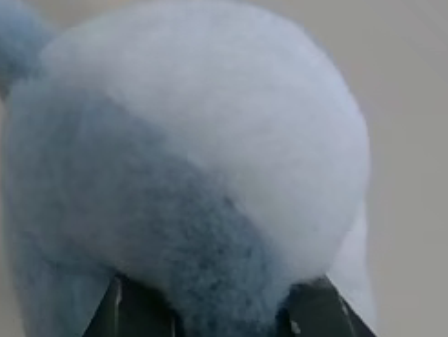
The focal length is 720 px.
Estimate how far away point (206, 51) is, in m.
0.083
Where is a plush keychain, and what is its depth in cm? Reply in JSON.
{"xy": [184, 142], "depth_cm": 7.7}
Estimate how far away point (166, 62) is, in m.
0.082
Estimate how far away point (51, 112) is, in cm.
8.6
